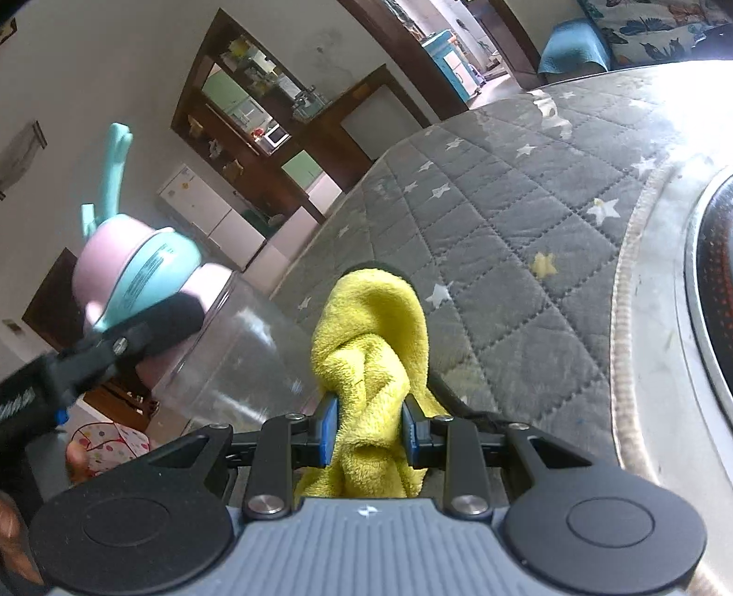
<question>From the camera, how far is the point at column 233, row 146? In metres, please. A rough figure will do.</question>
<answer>3.89 metres</answer>
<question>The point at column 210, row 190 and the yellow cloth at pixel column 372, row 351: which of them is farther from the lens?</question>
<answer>the point at column 210, row 190</answer>
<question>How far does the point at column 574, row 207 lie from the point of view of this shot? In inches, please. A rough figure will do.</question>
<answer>9 inches</answer>
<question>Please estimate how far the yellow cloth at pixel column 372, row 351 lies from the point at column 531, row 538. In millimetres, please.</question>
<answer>95 millimetres</answer>
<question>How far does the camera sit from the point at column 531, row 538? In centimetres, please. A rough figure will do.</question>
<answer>4 centimetres</answer>
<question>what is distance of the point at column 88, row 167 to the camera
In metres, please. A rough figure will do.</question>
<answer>2.95 metres</answer>
